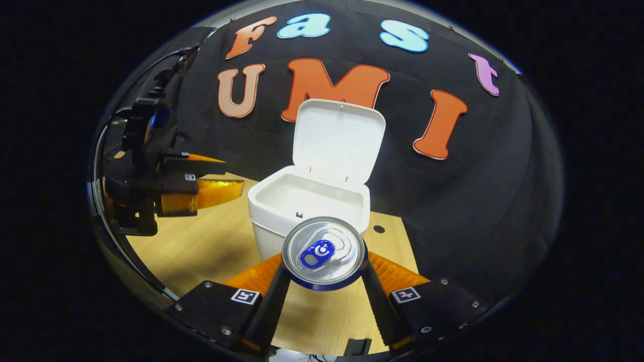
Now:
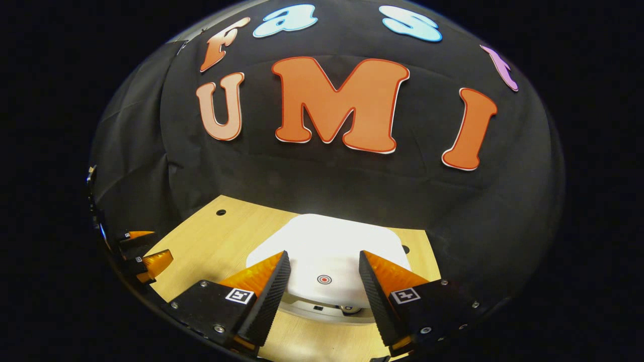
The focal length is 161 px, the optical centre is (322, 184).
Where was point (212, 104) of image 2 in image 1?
[231, 86]
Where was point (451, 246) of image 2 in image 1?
[425, 232]
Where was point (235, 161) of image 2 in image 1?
[239, 137]
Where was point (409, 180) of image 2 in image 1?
[385, 163]
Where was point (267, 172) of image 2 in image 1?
[266, 148]
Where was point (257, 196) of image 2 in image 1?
[251, 171]
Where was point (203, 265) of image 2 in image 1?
[192, 224]
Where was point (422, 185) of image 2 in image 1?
[396, 169]
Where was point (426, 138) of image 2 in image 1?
[401, 129]
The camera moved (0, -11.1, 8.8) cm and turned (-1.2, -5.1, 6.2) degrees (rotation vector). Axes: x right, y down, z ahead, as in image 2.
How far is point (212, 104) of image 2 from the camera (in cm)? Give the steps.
Same point in image 1: (231, 86)
Lens distortion: too large to triangulate
Estimated depth: about 40.9 cm
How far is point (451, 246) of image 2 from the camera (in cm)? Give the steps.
Same point in image 1: (425, 232)
Lens distortion: too large to triangulate
Estimated depth: about 46.7 cm
